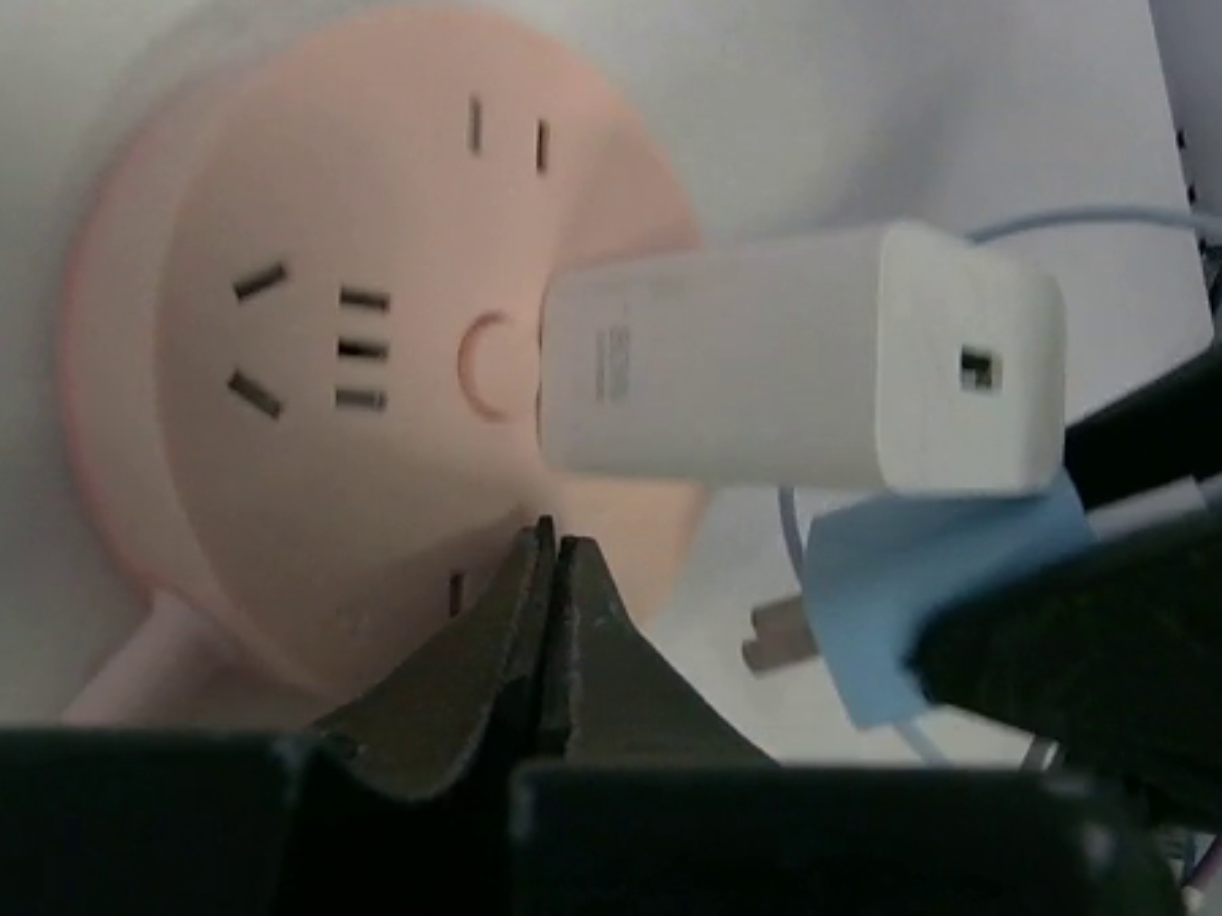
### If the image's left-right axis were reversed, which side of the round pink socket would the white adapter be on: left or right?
left

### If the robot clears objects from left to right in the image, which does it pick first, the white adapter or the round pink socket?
the round pink socket

